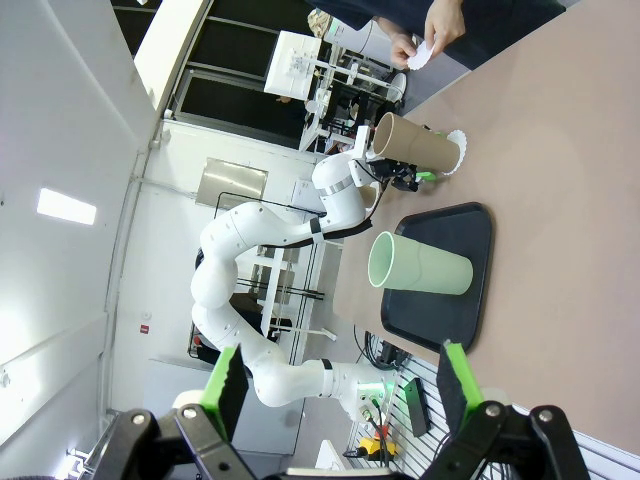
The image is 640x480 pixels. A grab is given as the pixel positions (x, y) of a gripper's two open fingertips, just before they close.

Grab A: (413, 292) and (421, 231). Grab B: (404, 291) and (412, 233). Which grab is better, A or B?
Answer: B

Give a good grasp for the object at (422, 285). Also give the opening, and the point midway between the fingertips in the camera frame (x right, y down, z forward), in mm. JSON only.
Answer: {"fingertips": [[400, 294], [411, 234]], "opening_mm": 90, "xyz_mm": [126, 25, 525]}

